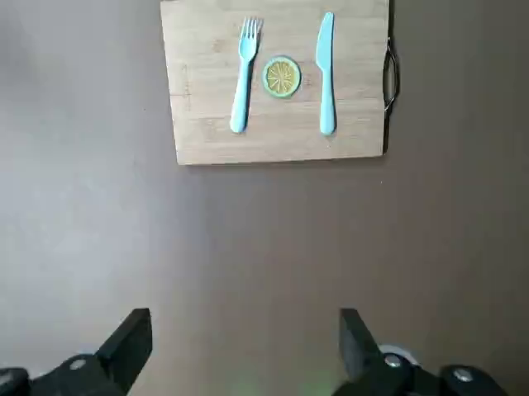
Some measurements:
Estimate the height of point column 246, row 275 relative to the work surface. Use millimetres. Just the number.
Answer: 0
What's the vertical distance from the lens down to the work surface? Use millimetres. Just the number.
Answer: 534
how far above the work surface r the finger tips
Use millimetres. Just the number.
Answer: 397
